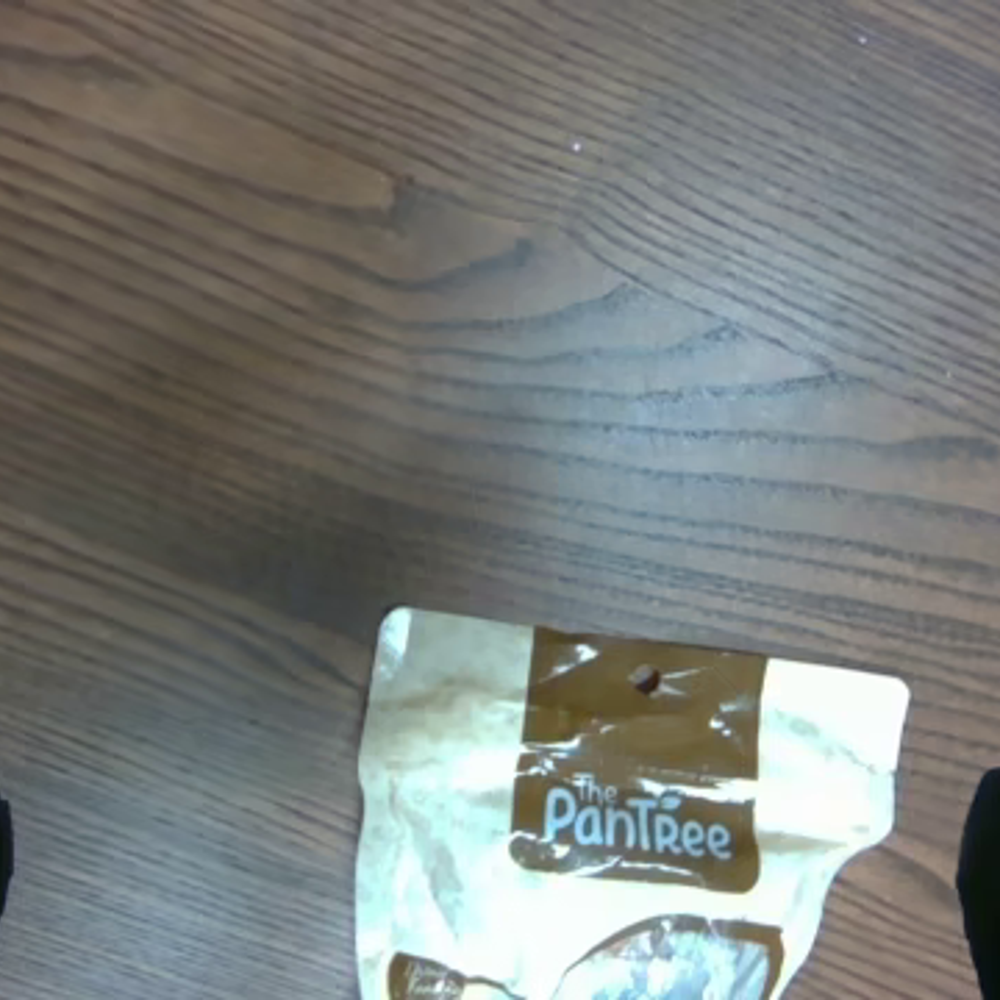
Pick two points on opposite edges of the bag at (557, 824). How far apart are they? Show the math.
Real size: about 14.7 cm
Opposite edges: (365, 800), (842, 862)
Size in pixels = sqrt((842 - 365)^2 + (862 - 800)^2) = 481 px
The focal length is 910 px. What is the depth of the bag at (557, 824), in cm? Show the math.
Depth = focal length * real size / size in pixels = 910 * 14.7 / 481 = 27.8 cm
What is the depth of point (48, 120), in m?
0.234
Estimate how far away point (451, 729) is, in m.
0.264
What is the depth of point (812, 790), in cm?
27.0
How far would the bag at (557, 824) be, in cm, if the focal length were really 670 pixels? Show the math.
Depth = focal length * real size / size in pixels = 670 * 14.7 / 481 = 20.5 cm
